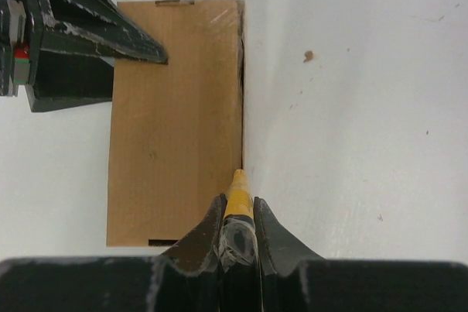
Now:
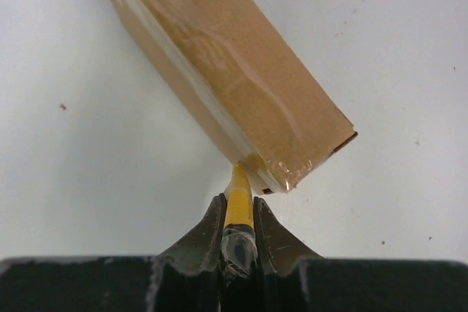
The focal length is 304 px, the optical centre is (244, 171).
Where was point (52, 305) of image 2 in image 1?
on the gripper
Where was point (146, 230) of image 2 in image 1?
hidden
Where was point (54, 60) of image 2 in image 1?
[30, 153]
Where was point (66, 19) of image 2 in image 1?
[40, 116]
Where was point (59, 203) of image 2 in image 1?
hidden
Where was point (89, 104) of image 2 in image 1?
[58, 192]
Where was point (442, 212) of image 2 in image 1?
hidden
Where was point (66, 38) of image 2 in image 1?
[40, 132]
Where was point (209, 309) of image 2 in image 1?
on the gripper
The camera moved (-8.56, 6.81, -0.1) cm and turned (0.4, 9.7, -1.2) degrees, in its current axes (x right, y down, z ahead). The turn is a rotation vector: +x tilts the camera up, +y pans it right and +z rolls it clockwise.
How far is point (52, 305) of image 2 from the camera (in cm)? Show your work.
In image 1: it moves with the camera, so can't triangulate
Depth ~ 3.2 cm
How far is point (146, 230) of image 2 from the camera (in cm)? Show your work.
In image 1: hidden, so can't triangulate
Depth ~ 22.9 cm
